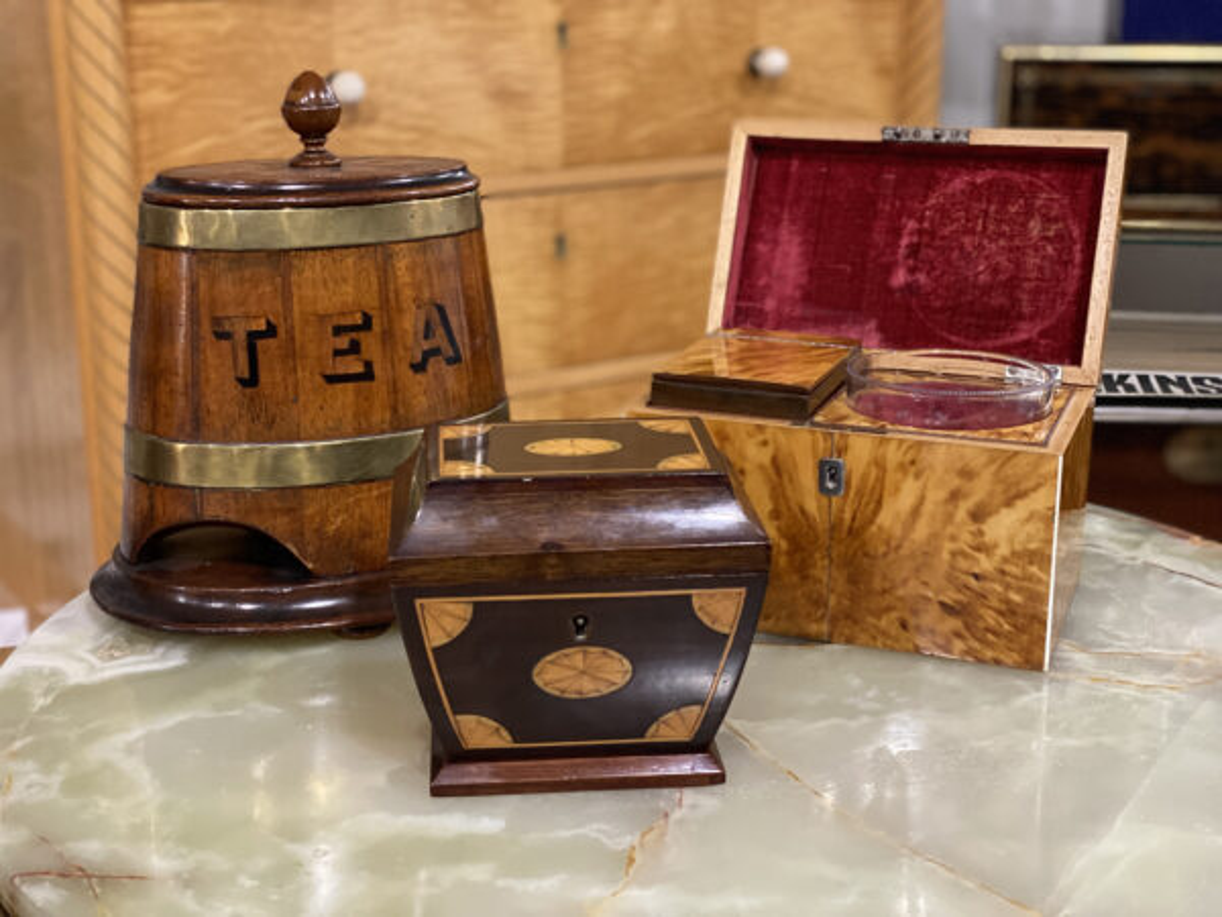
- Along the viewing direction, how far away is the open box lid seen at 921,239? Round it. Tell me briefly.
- Approximately 120cm.
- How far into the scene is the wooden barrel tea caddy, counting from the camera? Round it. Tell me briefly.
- It's about 106cm away.
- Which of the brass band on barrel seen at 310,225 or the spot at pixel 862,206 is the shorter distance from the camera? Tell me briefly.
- The brass band on barrel seen at 310,225 is nearer.
